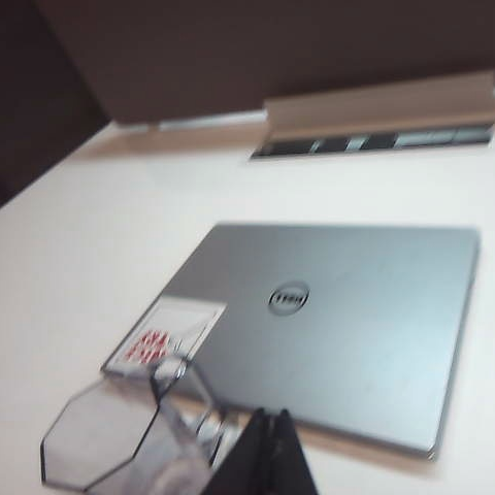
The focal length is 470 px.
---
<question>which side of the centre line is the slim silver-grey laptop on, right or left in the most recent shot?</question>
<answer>right</answer>
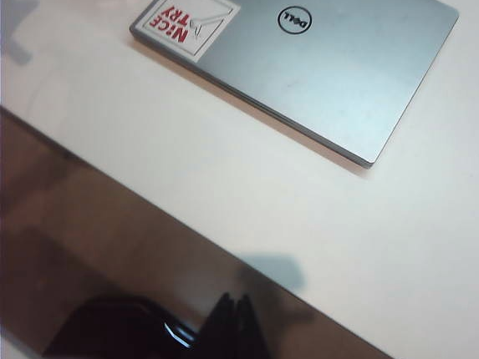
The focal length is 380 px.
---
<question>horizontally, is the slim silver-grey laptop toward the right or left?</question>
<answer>right</answer>
